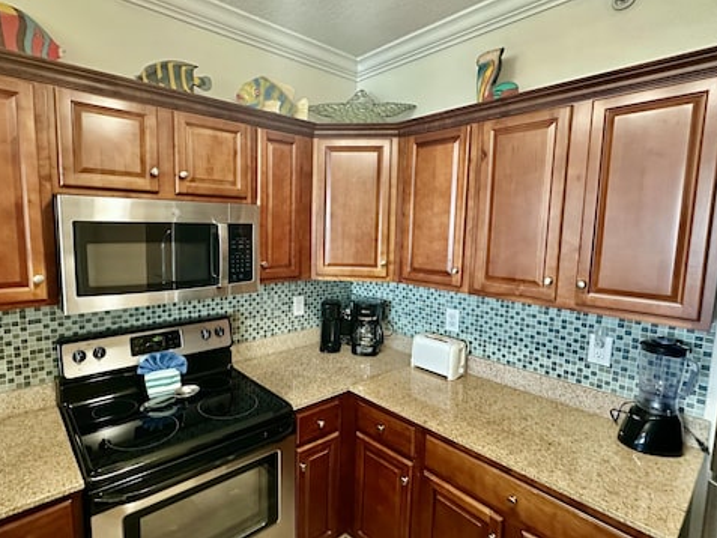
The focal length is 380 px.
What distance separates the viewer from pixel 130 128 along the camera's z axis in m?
1.38

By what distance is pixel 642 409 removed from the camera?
150 cm

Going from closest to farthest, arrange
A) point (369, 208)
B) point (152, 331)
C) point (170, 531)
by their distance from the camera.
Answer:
1. point (170, 531)
2. point (152, 331)
3. point (369, 208)

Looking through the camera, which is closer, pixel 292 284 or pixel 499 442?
pixel 499 442

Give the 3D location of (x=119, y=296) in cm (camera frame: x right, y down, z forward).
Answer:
(-90, 10, 133)

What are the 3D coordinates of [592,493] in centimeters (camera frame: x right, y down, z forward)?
(70, 68, 123)

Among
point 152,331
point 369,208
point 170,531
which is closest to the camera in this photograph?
point 170,531

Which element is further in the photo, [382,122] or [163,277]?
[382,122]

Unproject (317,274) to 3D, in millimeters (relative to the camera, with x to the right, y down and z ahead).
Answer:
(-237, 30, 2110)

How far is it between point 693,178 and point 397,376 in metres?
1.42

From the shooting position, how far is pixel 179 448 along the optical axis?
1.29 meters

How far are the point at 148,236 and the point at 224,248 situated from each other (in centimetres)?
32

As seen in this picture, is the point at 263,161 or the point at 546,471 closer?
the point at 546,471

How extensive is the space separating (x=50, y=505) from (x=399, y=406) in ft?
4.29

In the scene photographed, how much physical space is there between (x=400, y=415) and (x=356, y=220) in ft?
3.31

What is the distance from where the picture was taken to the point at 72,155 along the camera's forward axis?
1.25 meters

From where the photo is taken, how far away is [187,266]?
1513 mm

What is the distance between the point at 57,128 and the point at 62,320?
2.64ft

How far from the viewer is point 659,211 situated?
1.35m

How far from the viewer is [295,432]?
5.39 ft

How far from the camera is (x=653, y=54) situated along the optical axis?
163 cm

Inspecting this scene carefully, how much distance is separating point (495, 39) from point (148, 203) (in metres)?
1.87

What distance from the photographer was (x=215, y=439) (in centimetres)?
137
